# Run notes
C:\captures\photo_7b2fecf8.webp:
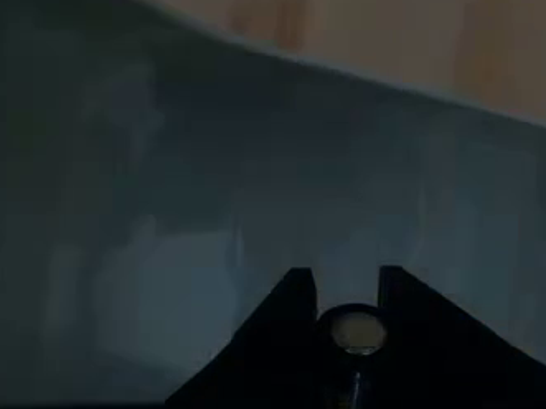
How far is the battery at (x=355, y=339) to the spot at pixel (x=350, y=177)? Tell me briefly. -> Approximately 3.4 inches.
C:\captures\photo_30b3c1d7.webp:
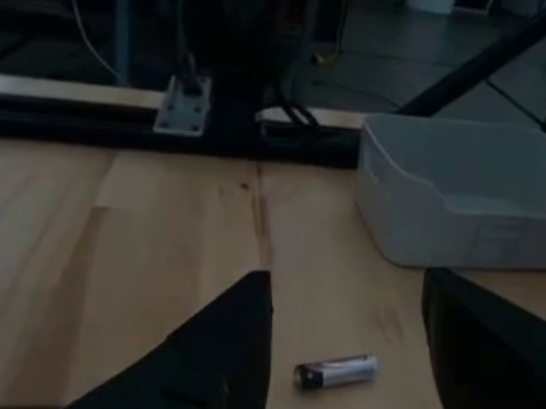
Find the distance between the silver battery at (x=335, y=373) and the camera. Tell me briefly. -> Looks like 12.1 inches.
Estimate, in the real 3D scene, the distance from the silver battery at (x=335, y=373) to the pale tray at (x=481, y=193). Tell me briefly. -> Somewhere around 12.2 inches.
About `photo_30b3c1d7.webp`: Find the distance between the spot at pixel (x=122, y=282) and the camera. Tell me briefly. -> Looks like 14.6 inches.
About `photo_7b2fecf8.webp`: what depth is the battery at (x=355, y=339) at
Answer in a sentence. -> It's about 3.2 inches away.
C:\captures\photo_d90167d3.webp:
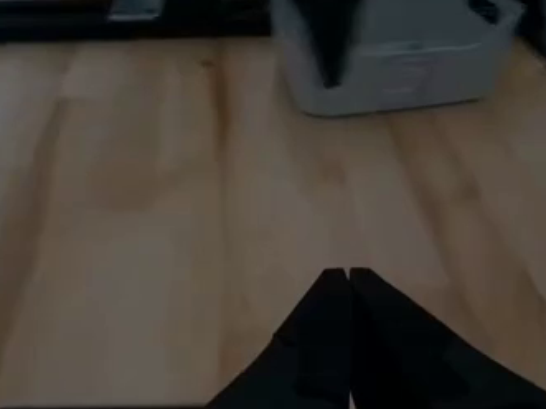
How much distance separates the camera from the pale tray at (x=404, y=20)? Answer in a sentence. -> I'd say 20.6 inches.
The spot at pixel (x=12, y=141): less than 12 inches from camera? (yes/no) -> no
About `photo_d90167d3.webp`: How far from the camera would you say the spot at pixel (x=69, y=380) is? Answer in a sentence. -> I'd estimate 10.6 inches.
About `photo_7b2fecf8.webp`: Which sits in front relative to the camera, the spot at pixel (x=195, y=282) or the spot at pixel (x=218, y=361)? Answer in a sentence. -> It's the spot at pixel (x=218, y=361).
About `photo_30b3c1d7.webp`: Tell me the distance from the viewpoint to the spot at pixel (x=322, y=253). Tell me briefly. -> Depth: 17.0 inches.
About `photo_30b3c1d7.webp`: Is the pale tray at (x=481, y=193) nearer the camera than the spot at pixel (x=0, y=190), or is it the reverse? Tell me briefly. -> Should be the spot at pixel (x=0, y=190).
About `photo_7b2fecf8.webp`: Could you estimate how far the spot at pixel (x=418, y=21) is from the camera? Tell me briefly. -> 6.1 inches, roughly.
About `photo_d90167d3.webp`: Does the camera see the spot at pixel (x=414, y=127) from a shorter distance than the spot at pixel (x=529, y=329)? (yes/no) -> no
